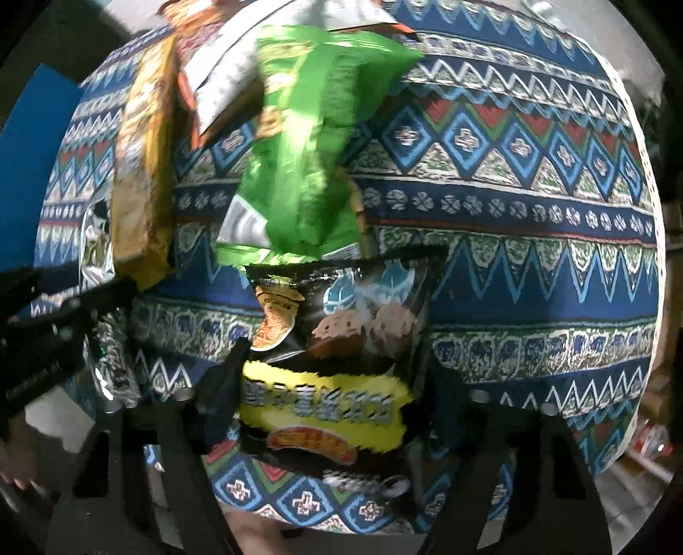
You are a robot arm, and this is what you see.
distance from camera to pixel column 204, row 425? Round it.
Depth: 6 cm.

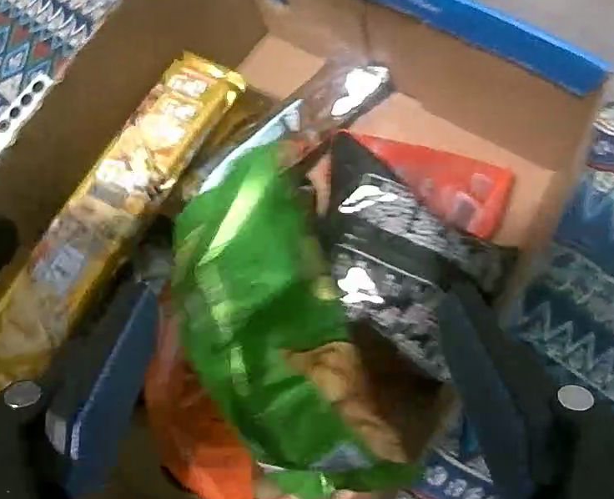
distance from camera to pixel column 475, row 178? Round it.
Depth: 25 cm.

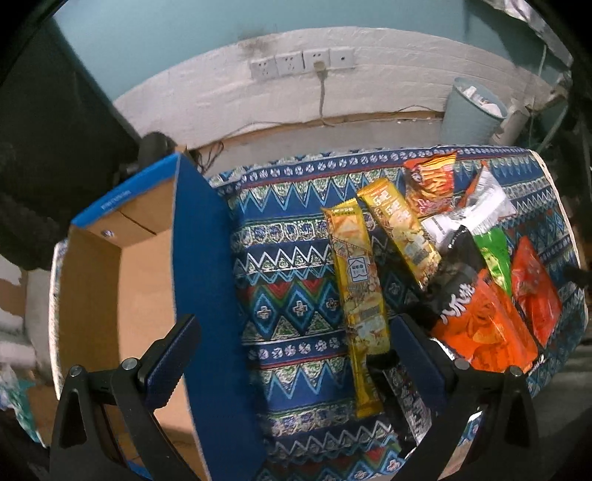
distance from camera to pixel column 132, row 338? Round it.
Depth: 24 cm.

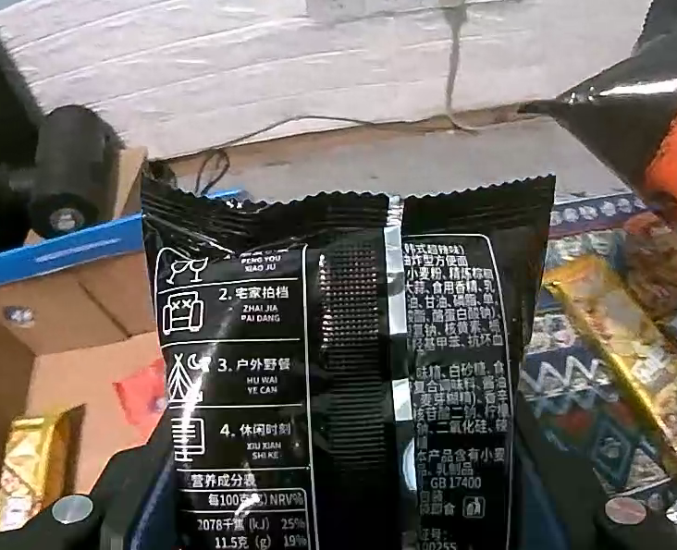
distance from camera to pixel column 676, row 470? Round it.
Depth: 27 cm.

